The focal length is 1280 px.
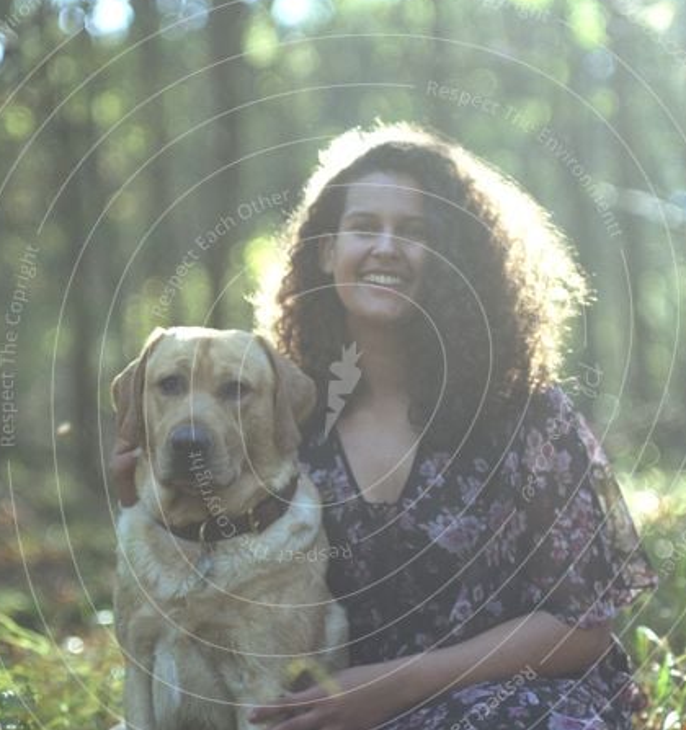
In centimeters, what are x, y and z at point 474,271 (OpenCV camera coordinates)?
(46, -32, 451)

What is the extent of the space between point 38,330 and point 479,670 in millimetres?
24054

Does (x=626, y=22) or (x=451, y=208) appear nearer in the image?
(x=451, y=208)

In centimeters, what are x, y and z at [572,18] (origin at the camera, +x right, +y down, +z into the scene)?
(261, -393, 1481)

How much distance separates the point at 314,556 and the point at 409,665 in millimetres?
460

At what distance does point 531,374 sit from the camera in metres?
4.52

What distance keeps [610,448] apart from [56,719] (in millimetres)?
8622

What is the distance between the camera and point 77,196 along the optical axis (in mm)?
15598

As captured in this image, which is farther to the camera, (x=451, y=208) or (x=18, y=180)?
(x=18, y=180)

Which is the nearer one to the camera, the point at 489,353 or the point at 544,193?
the point at 489,353

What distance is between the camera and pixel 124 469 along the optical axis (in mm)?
4179

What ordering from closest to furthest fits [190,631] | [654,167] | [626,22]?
[190,631] < [626,22] < [654,167]

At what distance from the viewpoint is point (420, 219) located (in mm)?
4333

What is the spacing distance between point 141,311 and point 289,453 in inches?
652

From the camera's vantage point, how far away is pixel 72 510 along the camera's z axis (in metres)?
13.0

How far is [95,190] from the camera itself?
640 inches

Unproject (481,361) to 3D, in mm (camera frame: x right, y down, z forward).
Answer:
(482, -10, 4488)

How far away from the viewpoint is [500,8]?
16.1 meters

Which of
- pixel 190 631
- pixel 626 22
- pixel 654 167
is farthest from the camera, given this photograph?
pixel 654 167

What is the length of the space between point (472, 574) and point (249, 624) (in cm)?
77

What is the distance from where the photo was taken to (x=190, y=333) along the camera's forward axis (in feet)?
13.1

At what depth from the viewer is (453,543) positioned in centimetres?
424

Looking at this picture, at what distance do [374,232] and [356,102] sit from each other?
17871 millimetres
